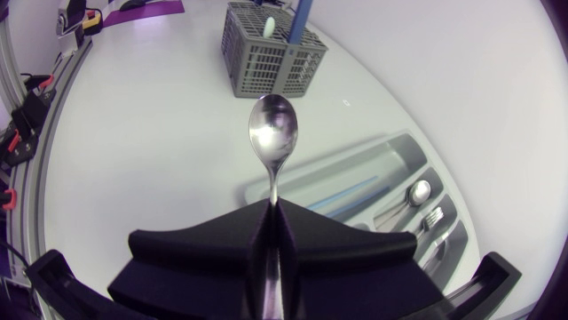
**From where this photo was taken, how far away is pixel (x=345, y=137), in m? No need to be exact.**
Roughly 0.37 m.

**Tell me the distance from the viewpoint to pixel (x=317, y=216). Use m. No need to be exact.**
0.07 m or so.

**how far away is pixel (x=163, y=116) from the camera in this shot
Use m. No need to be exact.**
0.28 m.

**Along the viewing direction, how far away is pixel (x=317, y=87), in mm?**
Somewhere near 443 mm.

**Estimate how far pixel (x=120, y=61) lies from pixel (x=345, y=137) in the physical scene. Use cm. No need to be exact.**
Approximately 53 cm.

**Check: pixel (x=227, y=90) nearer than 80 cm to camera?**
Yep.

